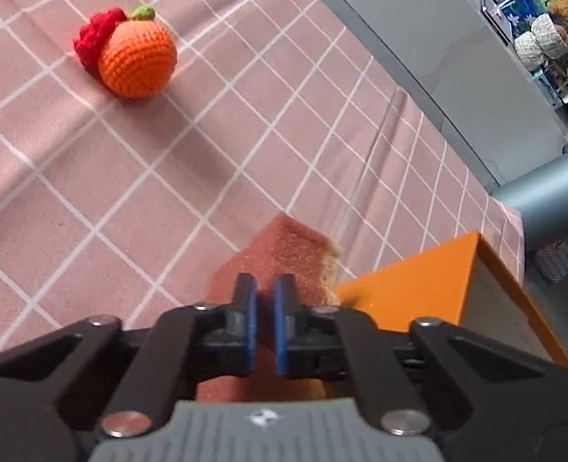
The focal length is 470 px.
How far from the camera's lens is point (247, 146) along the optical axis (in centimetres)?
28.6

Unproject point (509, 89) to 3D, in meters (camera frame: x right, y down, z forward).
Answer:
(0.695, -0.412, 1.294)

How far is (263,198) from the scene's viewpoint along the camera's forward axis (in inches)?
11.00

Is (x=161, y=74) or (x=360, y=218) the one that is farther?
(x=360, y=218)

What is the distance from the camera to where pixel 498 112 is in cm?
135.6

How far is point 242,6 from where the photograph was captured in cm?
33.2

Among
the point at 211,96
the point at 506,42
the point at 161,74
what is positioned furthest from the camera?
the point at 506,42

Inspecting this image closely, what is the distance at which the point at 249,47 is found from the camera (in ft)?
1.046

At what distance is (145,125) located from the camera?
0.243 m

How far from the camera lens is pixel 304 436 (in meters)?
0.053

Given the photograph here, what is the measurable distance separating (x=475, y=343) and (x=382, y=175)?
11.23 inches

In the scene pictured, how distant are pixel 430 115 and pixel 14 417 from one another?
147.1 centimetres

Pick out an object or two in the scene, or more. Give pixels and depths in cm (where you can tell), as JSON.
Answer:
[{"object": "orange box", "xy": [421, 286], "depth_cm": 18.7}, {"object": "ball", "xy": [138, 60], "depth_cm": 21.3}, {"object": "strawberry", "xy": [94, 39], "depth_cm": 21.0}, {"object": "reddish-brown sponge", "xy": [288, 253]}]

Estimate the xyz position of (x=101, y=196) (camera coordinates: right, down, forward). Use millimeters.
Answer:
(-86, -15, 214)

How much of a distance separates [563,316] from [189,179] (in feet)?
5.690

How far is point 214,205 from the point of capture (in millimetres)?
255

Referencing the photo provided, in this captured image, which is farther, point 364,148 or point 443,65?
point 443,65

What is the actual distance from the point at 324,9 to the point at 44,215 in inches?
12.82
